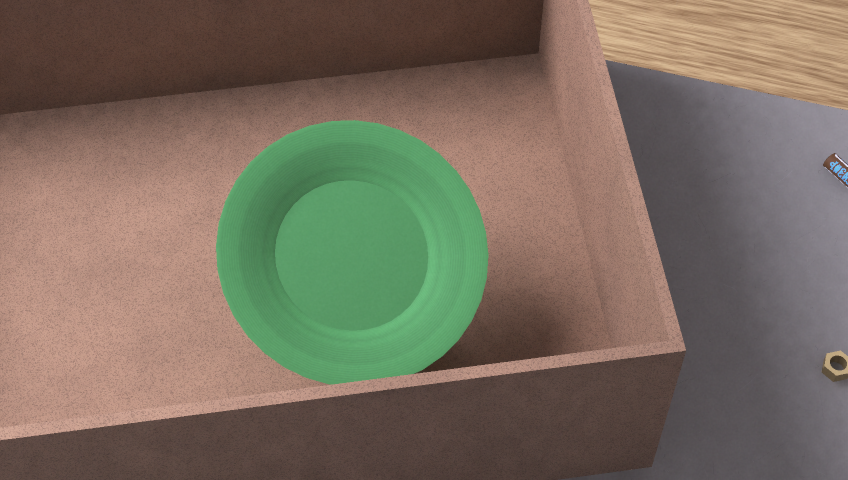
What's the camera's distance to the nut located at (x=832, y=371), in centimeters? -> 109.0
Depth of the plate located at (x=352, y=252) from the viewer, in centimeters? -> 104.4
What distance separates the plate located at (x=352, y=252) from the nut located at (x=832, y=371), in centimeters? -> 36.6
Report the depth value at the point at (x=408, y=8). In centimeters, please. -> 120.0
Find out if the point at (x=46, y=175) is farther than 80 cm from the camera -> Yes.
